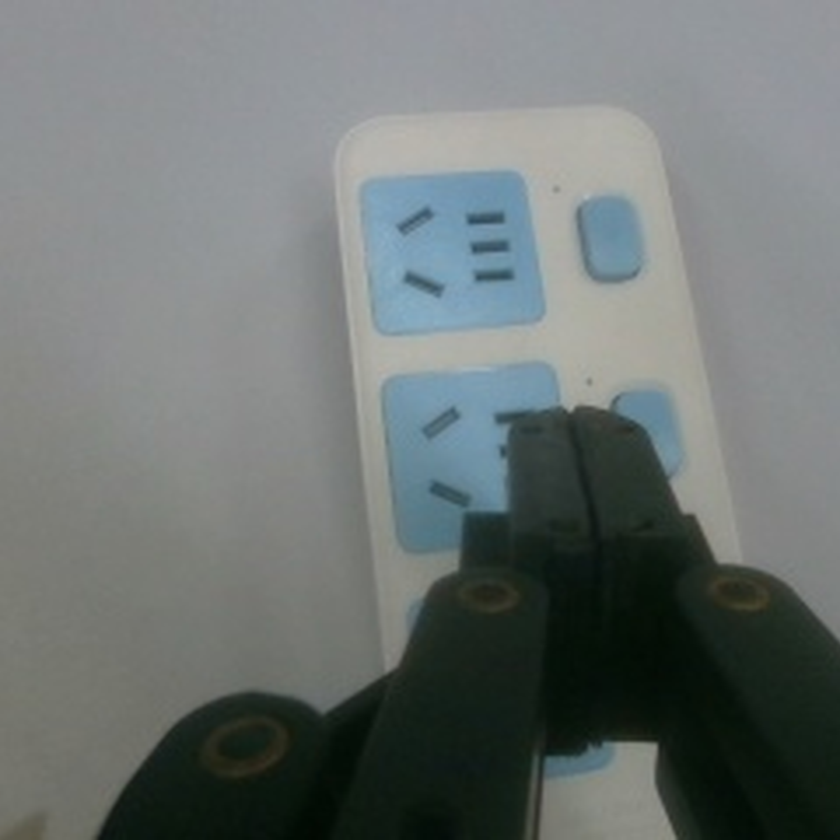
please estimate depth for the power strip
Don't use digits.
sixteen centimetres
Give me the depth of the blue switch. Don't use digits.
sixteen centimetres
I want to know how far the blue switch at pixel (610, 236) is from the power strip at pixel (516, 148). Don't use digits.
three centimetres
